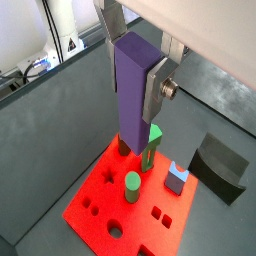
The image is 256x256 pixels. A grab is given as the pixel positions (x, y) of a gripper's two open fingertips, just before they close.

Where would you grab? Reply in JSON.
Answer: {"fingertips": [[120, 188], [144, 191]]}

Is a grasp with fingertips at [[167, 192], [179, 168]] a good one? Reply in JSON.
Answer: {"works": true}

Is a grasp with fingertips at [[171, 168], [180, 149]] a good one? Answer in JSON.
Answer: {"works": false, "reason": "finger_hits_object"}

